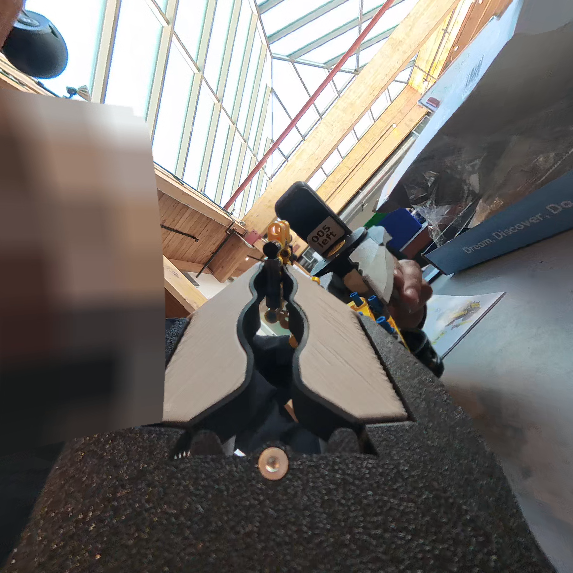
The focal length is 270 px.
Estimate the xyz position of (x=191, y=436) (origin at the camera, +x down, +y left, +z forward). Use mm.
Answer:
(35, 22, 60)

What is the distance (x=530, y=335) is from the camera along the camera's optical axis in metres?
0.217

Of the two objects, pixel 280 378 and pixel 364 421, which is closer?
pixel 364 421

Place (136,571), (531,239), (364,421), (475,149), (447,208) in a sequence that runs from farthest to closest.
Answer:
(447,208)
(475,149)
(531,239)
(364,421)
(136,571)

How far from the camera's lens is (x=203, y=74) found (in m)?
4.572

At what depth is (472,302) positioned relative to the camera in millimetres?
341

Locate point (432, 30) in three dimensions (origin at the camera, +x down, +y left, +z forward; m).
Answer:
(-4.143, -2.355, 4.560)

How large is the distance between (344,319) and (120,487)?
2.99 inches

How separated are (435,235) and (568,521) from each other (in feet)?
1.400

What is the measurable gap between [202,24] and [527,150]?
19.154 feet

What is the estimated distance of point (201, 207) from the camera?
13.779ft

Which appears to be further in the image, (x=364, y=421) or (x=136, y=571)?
(x=364, y=421)

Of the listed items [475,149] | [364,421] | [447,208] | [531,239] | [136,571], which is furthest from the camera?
[447,208]

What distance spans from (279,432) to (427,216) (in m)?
0.425

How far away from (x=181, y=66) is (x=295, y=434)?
5498 mm

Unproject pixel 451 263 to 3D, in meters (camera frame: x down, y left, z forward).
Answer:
(-0.037, -0.276, 0.462)

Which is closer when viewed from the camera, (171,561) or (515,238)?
(171,561)

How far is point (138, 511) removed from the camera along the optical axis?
0.043m

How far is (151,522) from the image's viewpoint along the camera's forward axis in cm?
4.2

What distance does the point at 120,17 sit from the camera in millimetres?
3152

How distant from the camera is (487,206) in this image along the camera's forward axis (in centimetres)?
36.5

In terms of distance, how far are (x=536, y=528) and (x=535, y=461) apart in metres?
0.033

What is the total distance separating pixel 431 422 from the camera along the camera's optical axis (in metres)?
0.064
